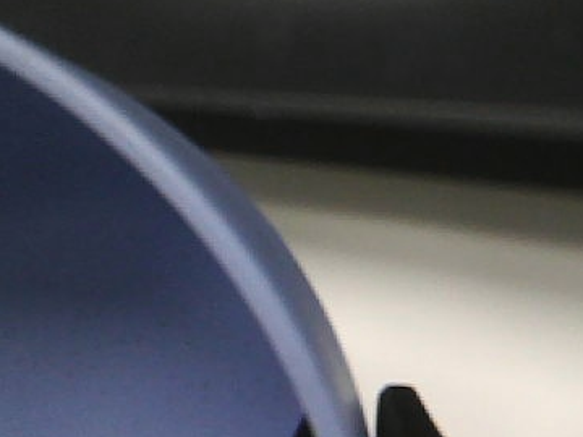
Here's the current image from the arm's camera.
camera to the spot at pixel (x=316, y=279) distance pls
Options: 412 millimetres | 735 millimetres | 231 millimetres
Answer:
412 millimetres
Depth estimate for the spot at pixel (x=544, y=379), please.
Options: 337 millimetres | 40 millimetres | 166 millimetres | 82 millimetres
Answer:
337 millimetres
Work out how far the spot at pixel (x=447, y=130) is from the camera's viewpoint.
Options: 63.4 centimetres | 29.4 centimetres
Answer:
29.4 centimetres
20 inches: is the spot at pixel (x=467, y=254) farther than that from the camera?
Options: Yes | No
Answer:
No
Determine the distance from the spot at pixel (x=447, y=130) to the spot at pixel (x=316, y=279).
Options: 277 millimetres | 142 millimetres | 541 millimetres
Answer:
142 millimetres
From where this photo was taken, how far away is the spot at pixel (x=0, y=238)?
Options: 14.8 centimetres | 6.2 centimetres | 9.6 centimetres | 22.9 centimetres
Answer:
14.8 centimetres
